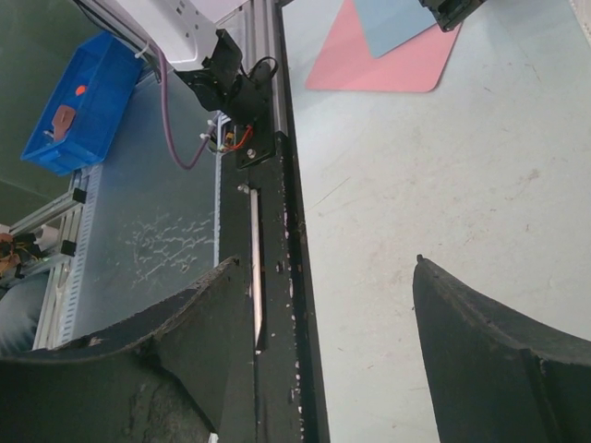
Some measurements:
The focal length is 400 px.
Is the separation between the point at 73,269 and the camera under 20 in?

No

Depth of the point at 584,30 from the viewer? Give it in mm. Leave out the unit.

391

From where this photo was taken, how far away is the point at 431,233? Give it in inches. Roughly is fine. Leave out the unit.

16

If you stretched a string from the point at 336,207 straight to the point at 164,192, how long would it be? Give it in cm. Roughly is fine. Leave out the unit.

36

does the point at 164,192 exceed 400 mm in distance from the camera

Yes

